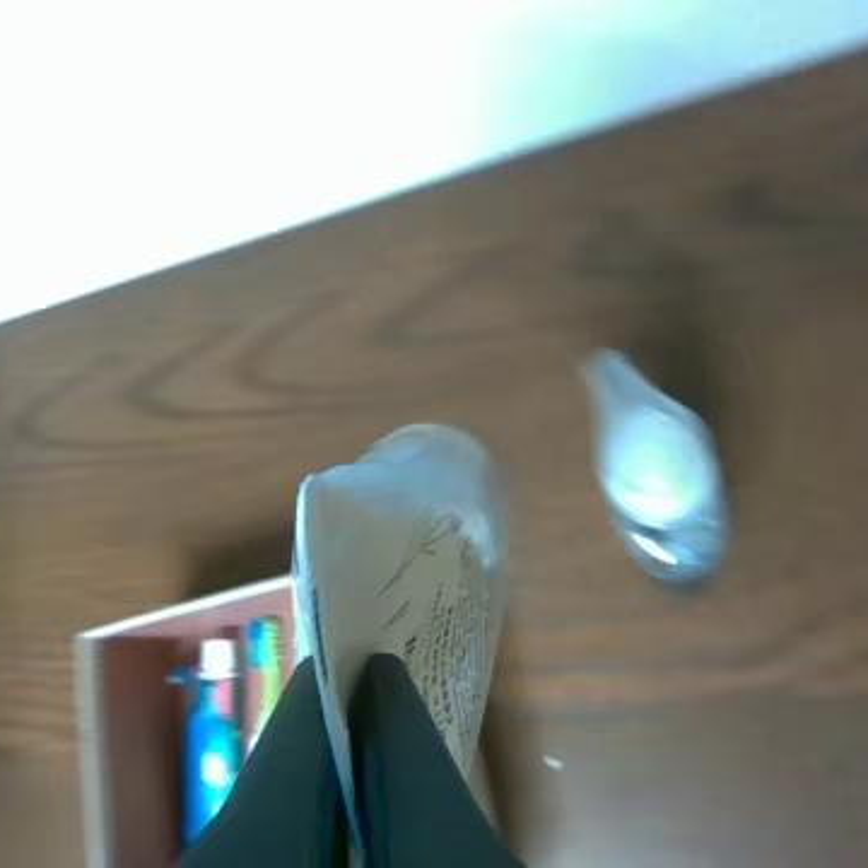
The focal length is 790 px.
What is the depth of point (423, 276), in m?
0.524
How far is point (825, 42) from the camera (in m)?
0.449
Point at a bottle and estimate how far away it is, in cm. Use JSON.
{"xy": [657, 456], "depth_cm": 27.7}
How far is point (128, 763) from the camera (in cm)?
43.8
